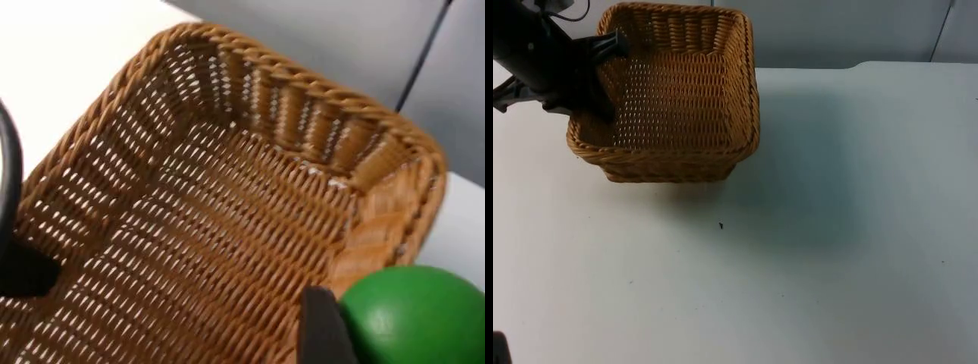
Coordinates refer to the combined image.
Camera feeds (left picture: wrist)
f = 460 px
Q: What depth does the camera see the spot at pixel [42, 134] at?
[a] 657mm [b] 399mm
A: b
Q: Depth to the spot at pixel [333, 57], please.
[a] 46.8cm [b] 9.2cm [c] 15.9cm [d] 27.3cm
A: a
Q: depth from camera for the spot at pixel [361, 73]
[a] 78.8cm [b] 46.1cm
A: b
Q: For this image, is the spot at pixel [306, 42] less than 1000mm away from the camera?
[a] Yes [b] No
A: a
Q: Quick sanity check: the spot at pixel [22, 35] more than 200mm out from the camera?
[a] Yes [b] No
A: a
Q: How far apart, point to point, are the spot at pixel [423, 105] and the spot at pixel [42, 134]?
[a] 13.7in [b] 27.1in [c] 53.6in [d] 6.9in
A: a
